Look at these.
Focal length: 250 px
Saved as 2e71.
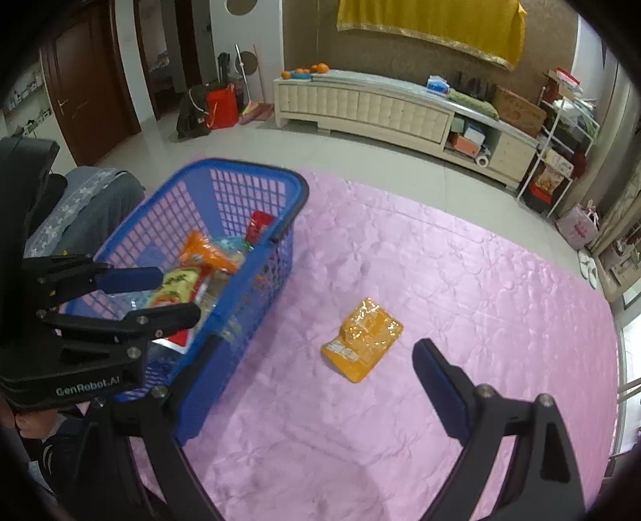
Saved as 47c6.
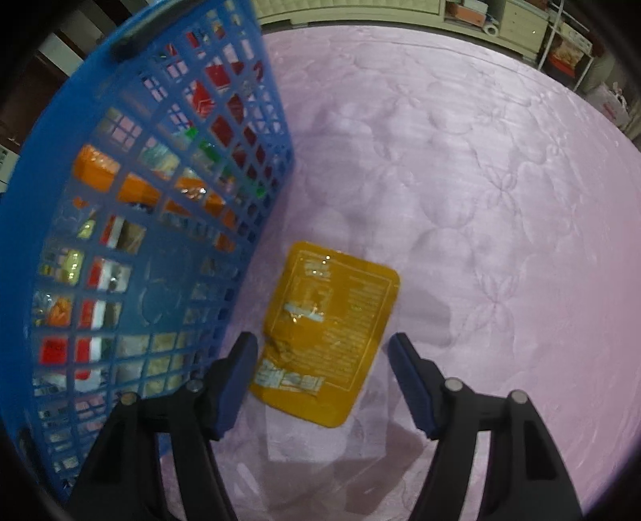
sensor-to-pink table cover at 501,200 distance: 0.141 metres
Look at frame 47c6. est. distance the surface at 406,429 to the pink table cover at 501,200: 0.172 metres
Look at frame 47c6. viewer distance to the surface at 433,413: 0.064 metres
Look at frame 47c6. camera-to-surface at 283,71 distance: 0.213 metres
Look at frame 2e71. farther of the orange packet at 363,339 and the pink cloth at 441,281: the pink cloth
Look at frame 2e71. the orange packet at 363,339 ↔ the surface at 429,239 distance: 0.203 metres
